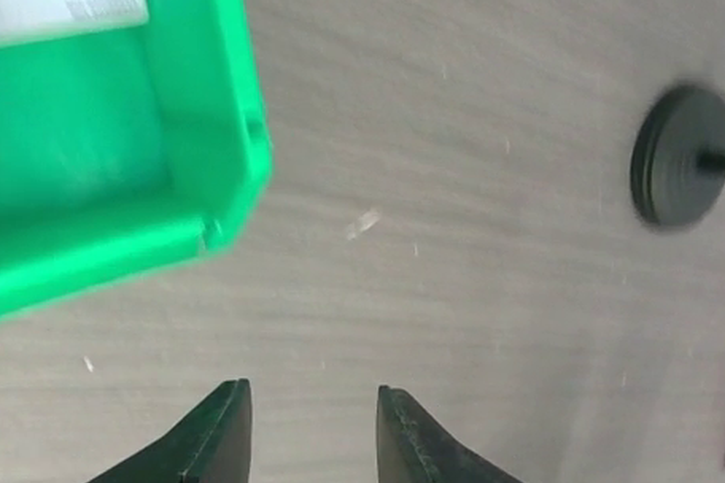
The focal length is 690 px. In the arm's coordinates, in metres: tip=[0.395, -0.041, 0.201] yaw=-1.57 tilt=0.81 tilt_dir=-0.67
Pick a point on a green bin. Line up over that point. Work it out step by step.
Green bin: at (67, 154)
Going straight down, the gripper lands at: (111, 271)
Gap right in the picture ≈ -0.003 m
Gap up in the picture ≈ 0.042 m
Picture right, in the arm's axes = (cos(yaw), sin(yaw)) = (cos(-1.57), sin(-1.57)) = (0.001, -1.000)
Picture up, in the arm's axes = (-sin(yaw), cos(yaw)) = (1.000, 0.001)
Move = gap right × picture right + gap up × picture up = -0.003 × (0.001, -1.000) + 0.042 × (1.000, 0.001) = (0.042, 0.003) m
Goal = tip + move = (0.395, -0.041) + (0.042, 0.003) = (0.437, -0.038) m
Length of the move = √(0.042² + 0.003²) = 0.042 m
Lined up before moving (within 0.02 m)? 0.042 ≥ 0.02, so no
